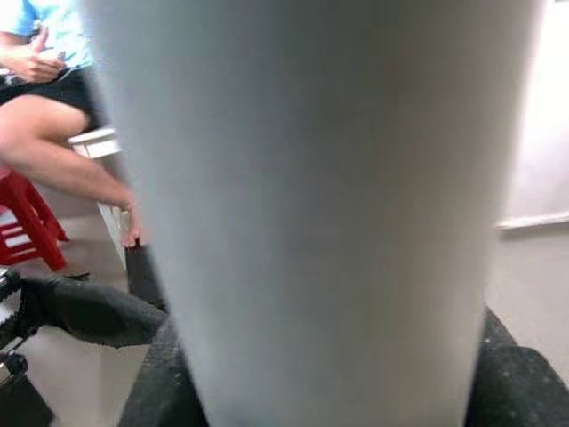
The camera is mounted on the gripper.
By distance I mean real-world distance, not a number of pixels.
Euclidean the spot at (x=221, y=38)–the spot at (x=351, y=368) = 5.5 centimeters
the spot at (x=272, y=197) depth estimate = 5.1 centimeters
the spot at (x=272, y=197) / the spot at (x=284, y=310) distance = 1.9 centimeters
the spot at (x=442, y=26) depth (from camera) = 4.3 centimeters
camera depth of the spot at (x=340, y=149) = 4.8 centimeters
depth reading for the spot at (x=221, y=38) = 4.4 centimeters
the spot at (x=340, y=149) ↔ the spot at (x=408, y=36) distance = 1.6 centimeters
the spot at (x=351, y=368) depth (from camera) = 6.1 centimeters
